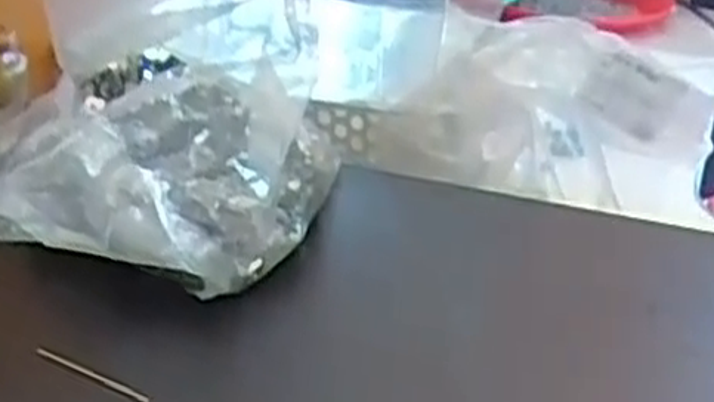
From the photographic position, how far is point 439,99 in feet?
2.11

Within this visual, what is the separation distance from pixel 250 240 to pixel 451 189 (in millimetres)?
146

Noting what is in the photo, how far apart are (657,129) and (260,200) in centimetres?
33.2

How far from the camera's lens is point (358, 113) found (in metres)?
0.68

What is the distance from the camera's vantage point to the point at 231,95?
21.14 inches

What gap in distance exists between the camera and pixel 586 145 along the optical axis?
2.419 ft

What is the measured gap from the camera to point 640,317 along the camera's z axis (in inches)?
18.68

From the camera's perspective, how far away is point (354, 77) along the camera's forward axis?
1.03 meters

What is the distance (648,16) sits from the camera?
4.033ft

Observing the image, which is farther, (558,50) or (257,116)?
(558,50)

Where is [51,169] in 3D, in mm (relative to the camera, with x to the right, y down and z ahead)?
(-108, -11, 368)

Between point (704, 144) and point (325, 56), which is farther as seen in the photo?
point (325, 56)

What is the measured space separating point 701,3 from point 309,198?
3.310 ft

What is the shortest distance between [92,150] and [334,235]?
0.622ft

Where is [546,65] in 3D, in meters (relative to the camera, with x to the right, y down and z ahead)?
(0.127, -0.091, 0.713)

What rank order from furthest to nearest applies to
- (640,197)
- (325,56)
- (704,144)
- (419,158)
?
1. (325,56)
2. (640,197)
3. (704,144)
4. (419,158)

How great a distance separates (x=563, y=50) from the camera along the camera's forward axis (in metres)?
0.71

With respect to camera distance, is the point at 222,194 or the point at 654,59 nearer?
the point at 222,194

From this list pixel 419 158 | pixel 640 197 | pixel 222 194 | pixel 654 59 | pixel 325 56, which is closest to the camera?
pixel 222 194

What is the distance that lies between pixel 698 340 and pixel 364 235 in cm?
17.5

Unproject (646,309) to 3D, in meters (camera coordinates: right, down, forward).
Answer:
(0.129, 0.048, 0.474)

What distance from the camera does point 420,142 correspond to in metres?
0.63
